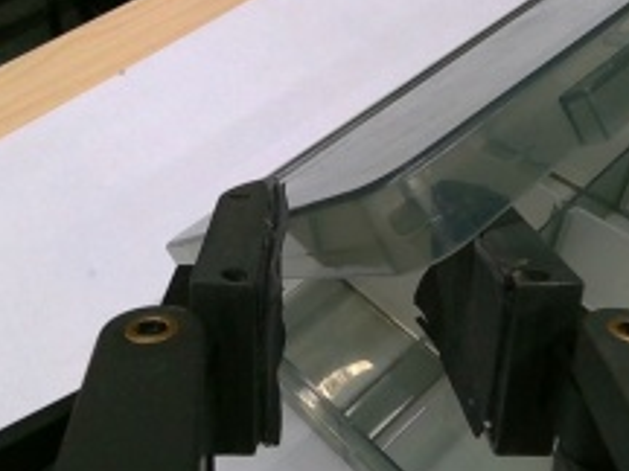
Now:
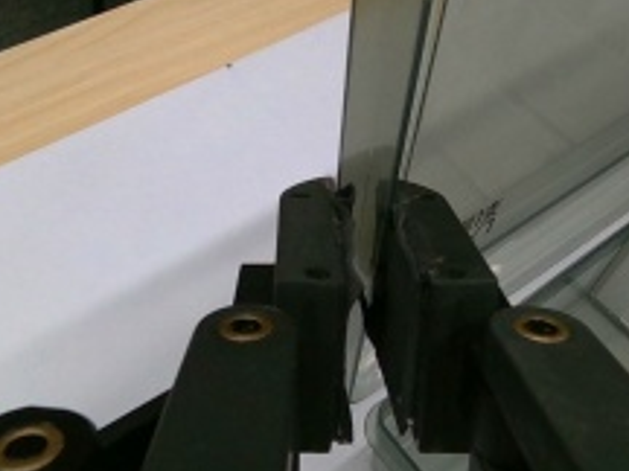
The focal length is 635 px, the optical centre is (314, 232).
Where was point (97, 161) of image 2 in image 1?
[16, 157]
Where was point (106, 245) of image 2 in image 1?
[23, 217]
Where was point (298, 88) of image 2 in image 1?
[182, 79]
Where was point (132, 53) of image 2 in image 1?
[52, 79]
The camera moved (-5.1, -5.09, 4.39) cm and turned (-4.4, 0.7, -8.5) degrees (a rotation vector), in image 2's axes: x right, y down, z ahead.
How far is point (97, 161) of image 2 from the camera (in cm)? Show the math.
In image 1: (16, 157)
Lens distortion: small
With the camera's turn undone = (16, 157) rotated by (4.4, -0.7, 8.5) degrees = (20, 62)
Parallax in y = 62 − 161 = -99 px
Pixels from centre = 62 − 232 = -170 px
Depth = (focal length × move down − pixels from centre × move ahead) / parallax = (635 × (-5.09) − (-170) × 4.39) / (-99) = (-3232.15 − (-746.3)) / (-99) = -2485.85 / (-99) = 25.1 cm
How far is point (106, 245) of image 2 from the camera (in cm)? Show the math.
In image 1: (23, 217)
Lens distortion: small
With the camera's turn undone = (23, 217) rotated by (4.4, -0.7, 8.5) degrees = (21, 124)
Parallax in y = 124 − 245 = -121 px
Pixels from centre = 124 − 232 = -108 px
Depth = (focal length × move down − pixels from centre × move ahead) / parallax = (635 × (-5.09) − (-108) × 4.39) / (-121) = (-3232.15 − (-474.12)) / (-121) = -2758.03 / (-121) = 22.8 cm
